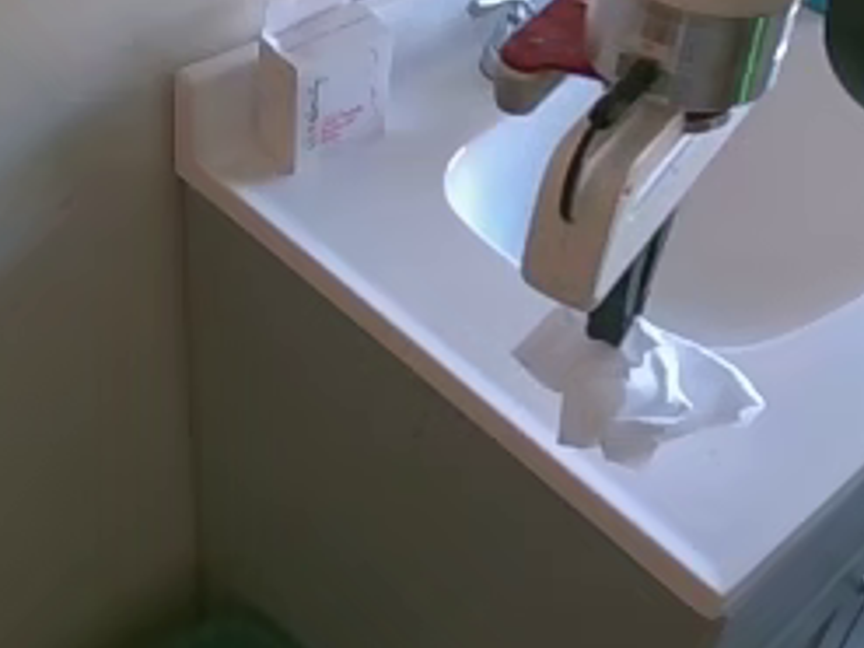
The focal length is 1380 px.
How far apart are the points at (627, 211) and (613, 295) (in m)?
0.111
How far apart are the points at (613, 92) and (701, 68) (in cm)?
3.8
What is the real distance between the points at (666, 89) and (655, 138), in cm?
2.1
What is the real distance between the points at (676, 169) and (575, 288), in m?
0.091
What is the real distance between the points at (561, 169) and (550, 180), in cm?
1.8
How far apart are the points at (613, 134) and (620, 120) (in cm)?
0.7
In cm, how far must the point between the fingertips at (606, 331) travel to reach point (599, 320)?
1.8
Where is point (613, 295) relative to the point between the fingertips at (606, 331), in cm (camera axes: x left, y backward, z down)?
-0.1, 3.7, -1.9
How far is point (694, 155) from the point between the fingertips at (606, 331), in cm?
12.0
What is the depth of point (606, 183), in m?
0.553
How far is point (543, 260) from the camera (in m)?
0.580
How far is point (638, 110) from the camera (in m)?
0.582
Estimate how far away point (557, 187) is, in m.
0.549
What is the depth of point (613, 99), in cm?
55.7
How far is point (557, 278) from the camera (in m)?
0.581
